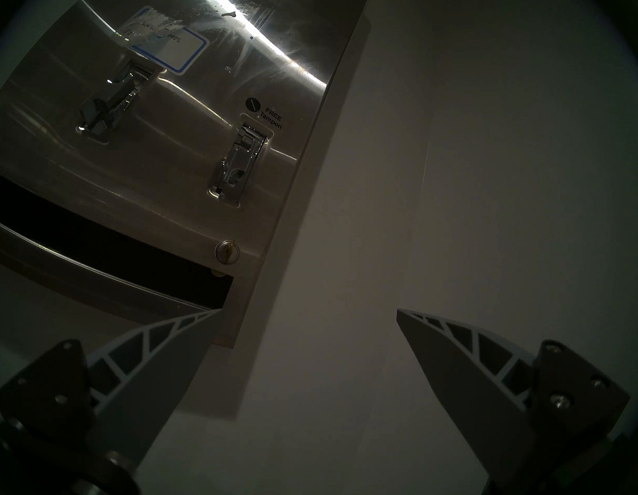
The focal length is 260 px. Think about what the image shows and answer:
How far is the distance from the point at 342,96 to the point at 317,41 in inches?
4.01

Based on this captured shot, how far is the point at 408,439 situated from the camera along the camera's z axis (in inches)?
13.17

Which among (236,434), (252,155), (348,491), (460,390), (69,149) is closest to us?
(460,390)

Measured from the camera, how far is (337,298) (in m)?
0.360

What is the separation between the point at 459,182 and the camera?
44.0cm

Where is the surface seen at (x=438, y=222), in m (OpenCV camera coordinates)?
(0.211, -0.043, 0.442)

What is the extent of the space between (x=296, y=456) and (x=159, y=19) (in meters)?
0.541

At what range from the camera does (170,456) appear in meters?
0.229

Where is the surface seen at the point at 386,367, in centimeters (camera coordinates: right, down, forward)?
(10.8, 19.2, 39.8)

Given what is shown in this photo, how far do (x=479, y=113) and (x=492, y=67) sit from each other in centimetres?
13.2

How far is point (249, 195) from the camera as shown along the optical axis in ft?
0.803

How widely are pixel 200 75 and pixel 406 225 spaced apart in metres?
0.379

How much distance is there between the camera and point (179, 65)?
211 millimetres

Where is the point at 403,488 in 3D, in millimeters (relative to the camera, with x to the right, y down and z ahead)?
(124, 347, 305)

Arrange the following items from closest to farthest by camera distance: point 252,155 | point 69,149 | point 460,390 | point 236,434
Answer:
point 460,390, point 69,149, point 252,155, point 236,434

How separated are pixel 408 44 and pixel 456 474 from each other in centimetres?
80.5

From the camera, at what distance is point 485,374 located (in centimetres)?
6.2

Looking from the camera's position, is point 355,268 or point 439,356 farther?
point 355,268

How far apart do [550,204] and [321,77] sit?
36.6 cm

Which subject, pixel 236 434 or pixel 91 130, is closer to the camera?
pixel 91 130

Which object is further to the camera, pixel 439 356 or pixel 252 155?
pixel 252 155

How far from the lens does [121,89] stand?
171mm

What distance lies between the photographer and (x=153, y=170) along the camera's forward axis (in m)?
0.200
